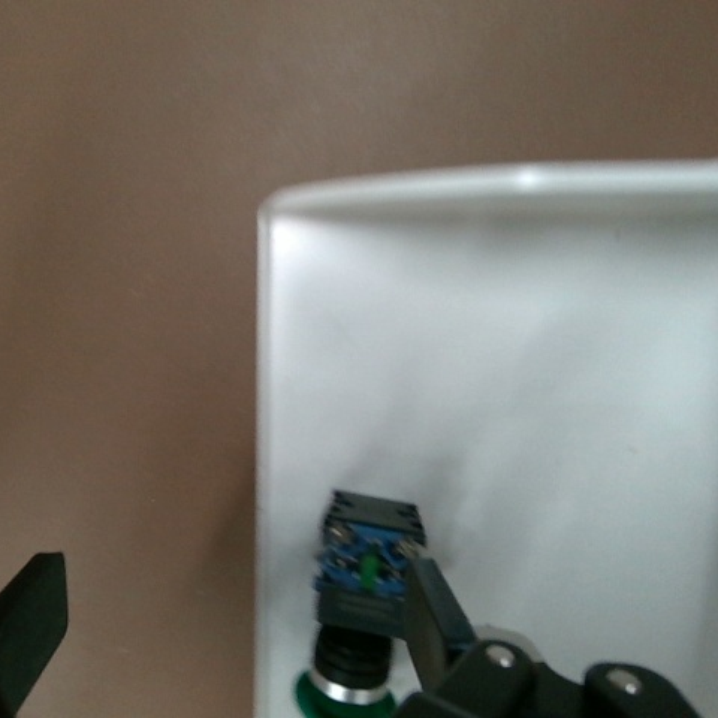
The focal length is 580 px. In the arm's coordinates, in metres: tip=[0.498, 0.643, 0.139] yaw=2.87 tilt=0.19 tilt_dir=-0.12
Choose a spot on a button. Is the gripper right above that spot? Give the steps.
Button: pixel (362, 599)
Going straight down, the gripper lands at: (286, 477)
Offset right in the image ≈ 0.033 m
Offset up in the image ≈ -0.029 m
Image right, in the arm's axes = (cos(yaw), sin(yaw)) = (cos(2.87), sin(2.87)) = (-0.963, 0.268)
Image up, in the arm's axes = (-sin(yaw), cos(yaw)) = (-0.268, -0.963)
Move = offset right × image right + offset up × image up = 0.033 × (-0.963, 0.268) + (-0.029) × (-0.268, -0.963) = (-0.024, 0.037) m
Goal = tip + move = (0.498, 0.643) + (-0.024, 0.037) = (0.474, 0.680) m
Distance to move = √((-0.024)² + 0.037²) = 0.044 m
Lined up (within 0.02 m)? 0.044 ≥ 0.02, so no
